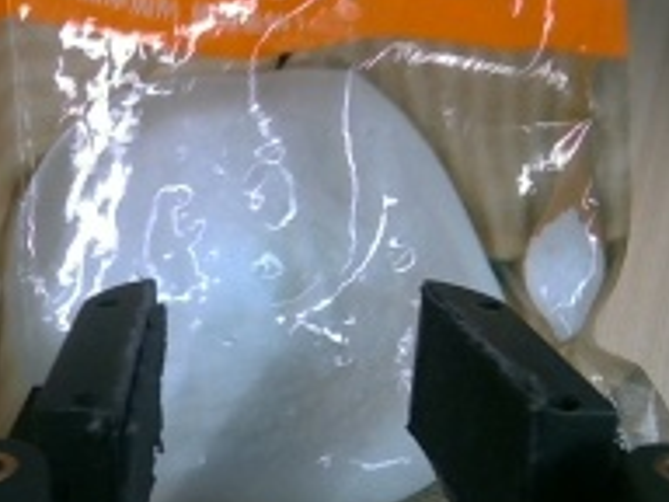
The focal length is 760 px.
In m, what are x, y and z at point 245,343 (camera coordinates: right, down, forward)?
(-0.016, 0.016, 0.131)

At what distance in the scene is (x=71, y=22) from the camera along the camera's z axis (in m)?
0.144

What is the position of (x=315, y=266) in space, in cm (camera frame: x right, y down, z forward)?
(-0.4, 0.3, 14.0)

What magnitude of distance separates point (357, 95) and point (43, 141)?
6.5 centimetres

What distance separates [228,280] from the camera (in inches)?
5.25

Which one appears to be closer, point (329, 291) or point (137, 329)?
point (137, 329)

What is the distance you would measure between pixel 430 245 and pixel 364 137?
2.6cm

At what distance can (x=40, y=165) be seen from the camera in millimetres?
137

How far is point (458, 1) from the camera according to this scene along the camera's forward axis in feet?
0.591

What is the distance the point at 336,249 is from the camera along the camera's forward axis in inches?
5.61

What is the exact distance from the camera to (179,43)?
6.04 inches

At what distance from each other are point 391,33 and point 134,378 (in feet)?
0.388

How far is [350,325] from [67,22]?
8.0 centimetres

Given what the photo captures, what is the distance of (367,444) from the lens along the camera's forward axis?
0.433 feet

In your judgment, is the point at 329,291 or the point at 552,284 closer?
the point at 329,291

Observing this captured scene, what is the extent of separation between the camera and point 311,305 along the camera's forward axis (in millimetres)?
137

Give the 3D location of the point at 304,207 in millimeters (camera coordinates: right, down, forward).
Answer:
(-6, -8, 143)

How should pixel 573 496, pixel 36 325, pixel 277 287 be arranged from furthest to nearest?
1. pixel 277 287
2. pixel 36 325
3. pixel 573 496

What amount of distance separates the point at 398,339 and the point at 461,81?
0.071 m

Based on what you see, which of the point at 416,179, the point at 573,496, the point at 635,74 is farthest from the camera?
the point at 635,74

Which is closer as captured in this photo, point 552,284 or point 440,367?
point 440,367

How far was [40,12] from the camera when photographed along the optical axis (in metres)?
0.141
